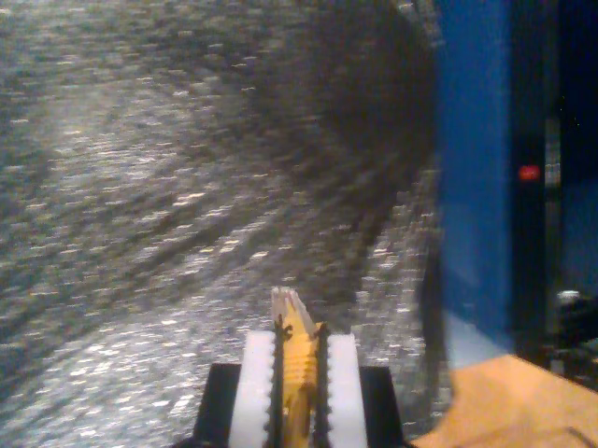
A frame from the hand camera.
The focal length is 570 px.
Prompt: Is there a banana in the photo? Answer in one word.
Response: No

Prompt: The surface at (154,350) — depth, in centimeters? Answer in a sentence.
Response: Its depth is about 30.1 centimeters.

Prompt: which one is more distant the surface at (536,302) or the black mat at (140,187)
Answer in a sentence.
Response: The farther one is the surface at (536,302).

Prompt: Find the real distance, not the image one, between the black mat at (140,187) and the red light at (529,172). (Unit: centimeters) Tell me briefly.
Response: Around 25.2 centimeters.

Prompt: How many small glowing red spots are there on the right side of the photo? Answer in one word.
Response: One

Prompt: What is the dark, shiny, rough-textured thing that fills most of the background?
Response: It looks like a sheet or mat of dark, shiny material.

